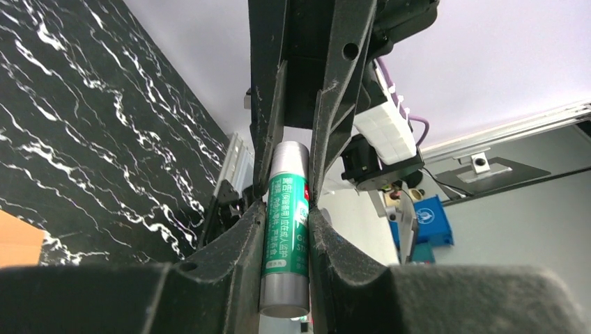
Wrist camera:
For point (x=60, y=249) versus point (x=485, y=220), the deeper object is point (x=485, y=220).
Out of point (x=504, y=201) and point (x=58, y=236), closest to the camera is point (x=58, y=236).
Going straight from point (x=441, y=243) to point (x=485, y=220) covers 1.5 feet.
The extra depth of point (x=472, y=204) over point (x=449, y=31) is 7.2 feet.
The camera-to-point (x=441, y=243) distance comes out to 8.8 feet.
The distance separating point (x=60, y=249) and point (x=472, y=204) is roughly 10.6 feet.
